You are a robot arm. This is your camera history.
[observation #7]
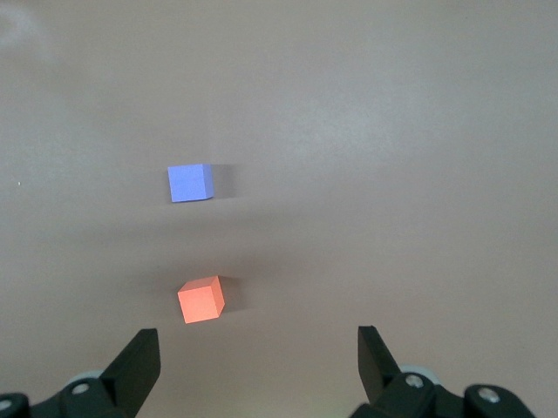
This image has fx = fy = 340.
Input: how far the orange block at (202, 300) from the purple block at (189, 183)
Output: Roughly 8.2 inches.
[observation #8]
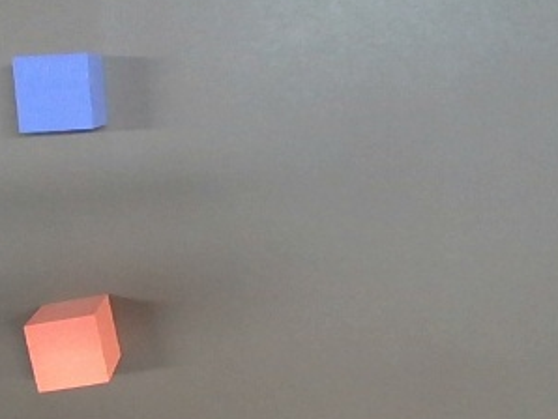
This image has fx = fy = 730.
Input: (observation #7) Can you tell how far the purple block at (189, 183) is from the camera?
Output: It's about 22.4 inches away.
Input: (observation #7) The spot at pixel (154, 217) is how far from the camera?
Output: Looks like 25.2 inches.
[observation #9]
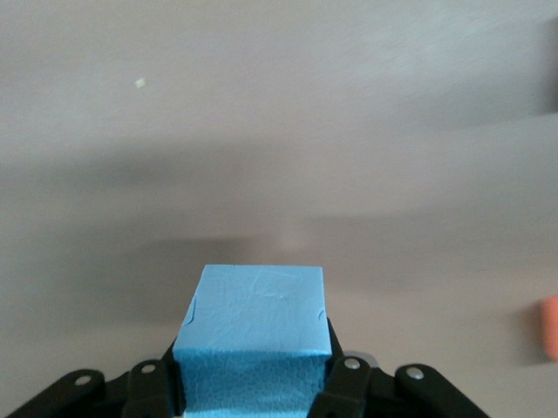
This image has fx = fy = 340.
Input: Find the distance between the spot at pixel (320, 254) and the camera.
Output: The camera is 10.8 inches from the spot at pixel (320, 254).
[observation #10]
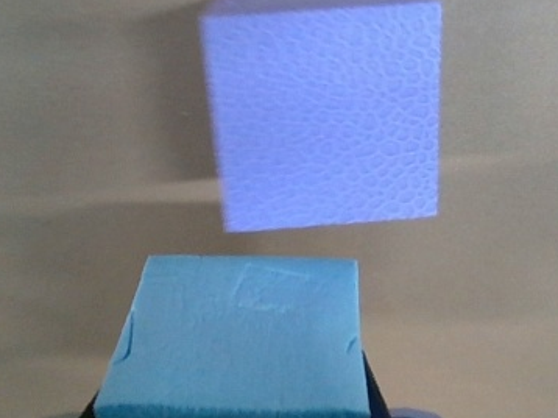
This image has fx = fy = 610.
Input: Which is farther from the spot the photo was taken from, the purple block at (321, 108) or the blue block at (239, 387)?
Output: The purple block, it's more distant.
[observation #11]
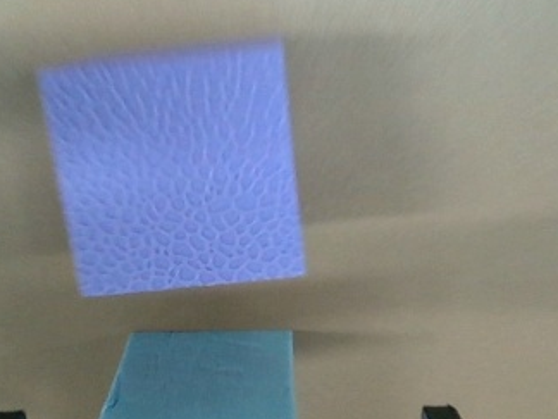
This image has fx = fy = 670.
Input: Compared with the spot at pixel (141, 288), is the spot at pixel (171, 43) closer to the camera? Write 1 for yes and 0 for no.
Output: 0
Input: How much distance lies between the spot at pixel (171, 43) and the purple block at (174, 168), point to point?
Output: Approximately 2.5 inches.
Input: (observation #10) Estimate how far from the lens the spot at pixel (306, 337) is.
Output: Depth: 5.6 inches.
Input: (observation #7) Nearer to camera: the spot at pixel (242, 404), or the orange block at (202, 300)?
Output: Going with the orange block at (202, 300).
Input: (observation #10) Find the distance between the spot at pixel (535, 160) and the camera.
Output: I'd say 8.8 inches.
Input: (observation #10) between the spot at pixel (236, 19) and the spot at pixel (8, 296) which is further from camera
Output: That would be the spot at pixel (8, 296).
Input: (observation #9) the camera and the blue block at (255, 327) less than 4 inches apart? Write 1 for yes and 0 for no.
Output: 0
